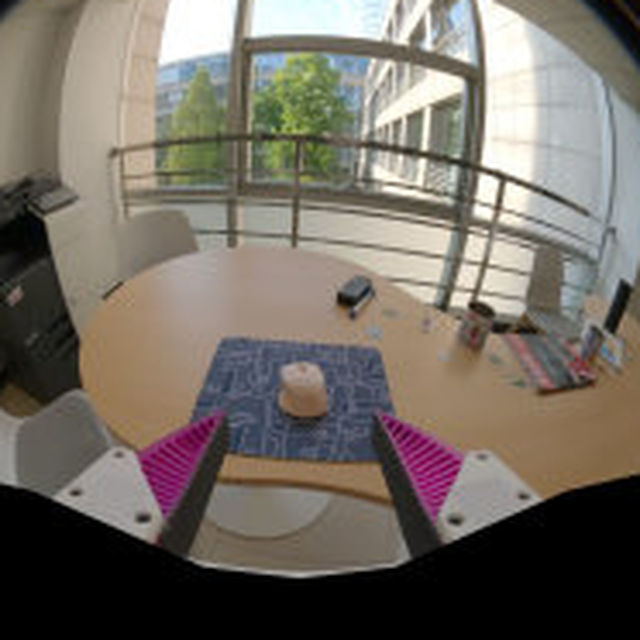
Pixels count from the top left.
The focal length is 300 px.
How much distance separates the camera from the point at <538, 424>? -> Roughly 41.8 centimeters
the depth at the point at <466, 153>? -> Roughly 154.5 centimeters
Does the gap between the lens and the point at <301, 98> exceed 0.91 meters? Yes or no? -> Yes
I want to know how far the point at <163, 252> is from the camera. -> Roughly 116.4 centimeters
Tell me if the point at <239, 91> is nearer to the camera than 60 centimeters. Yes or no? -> No
